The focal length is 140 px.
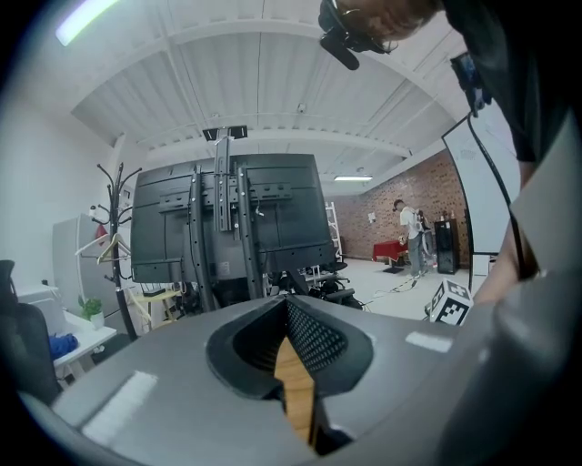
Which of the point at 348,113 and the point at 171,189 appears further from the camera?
the point at 348,113

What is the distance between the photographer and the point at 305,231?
67.6 cm

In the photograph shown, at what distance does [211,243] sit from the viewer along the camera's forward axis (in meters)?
0.56

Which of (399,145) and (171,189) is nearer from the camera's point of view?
(171,189)

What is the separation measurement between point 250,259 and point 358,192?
14.213 feet

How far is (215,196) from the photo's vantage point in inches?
21.24

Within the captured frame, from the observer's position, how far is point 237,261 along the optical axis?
22.24 inches

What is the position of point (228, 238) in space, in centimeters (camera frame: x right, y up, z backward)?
(-25.5, -3.8, -57.4)

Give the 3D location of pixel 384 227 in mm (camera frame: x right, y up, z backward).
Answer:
(2754, 88, -3405)

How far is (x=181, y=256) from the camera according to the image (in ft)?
1.75

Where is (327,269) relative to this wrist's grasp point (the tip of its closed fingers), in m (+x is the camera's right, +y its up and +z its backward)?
(0.812, -0.743, -2.516)

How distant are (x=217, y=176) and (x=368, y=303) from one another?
221.3cm

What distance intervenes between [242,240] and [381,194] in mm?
4225

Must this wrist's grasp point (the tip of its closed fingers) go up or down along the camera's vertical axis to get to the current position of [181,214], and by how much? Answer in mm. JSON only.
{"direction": "up", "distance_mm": 129}

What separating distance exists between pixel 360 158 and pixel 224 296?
3552 mm

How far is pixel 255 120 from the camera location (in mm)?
1564

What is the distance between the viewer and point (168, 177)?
574 millimetres

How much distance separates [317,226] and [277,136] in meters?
1.77

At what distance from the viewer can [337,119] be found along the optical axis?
5.451 feet

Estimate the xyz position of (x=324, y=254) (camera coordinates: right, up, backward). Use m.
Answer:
(0.188, -0.122, -0.672)

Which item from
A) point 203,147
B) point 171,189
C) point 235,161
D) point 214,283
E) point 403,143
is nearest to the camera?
point 171,189

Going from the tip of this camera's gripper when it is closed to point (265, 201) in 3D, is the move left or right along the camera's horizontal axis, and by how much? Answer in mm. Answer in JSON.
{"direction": "left", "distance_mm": 100}

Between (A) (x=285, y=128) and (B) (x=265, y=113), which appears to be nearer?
(B) (x=265, y=113)

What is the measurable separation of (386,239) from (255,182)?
405.1 cm

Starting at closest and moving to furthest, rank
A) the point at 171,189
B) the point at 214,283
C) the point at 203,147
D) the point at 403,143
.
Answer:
the point at 171,189, the point at 214,283, the point at 203,147, the point at 403,143

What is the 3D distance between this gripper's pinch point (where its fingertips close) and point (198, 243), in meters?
0.49

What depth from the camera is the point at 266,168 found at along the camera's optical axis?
68.1cm
